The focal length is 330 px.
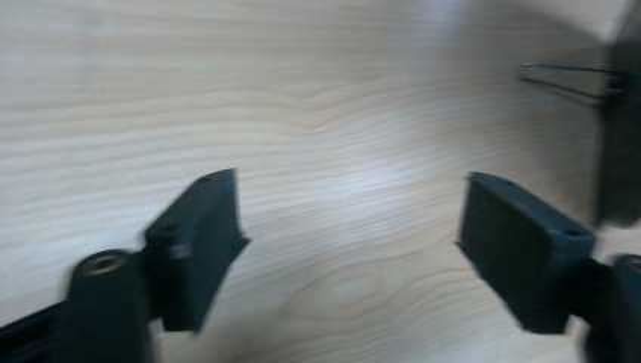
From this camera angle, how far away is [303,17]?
0.260 metres

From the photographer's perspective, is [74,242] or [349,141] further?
[349,141]

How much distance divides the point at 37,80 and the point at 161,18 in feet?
0.287

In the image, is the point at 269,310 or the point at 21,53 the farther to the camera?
the point at 21,53

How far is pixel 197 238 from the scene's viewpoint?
0.233 ft

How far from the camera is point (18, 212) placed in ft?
0.440

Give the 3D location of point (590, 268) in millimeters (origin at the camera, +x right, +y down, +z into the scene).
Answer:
(56, 18, 67)

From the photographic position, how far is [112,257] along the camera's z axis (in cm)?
6.7

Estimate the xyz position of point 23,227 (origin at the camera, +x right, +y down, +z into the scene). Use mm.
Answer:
(-120, 18, 131)

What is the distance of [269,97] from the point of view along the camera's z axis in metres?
0.201

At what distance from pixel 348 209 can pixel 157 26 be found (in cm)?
17.8

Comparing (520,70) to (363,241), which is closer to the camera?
(363,241)

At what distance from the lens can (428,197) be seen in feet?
0.597

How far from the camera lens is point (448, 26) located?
0.301 meters

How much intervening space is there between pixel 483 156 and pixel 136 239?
19.9 cm

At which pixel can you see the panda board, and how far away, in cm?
(620,120), 23.0 cm

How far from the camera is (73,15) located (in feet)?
0.681

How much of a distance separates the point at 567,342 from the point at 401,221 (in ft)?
0.292
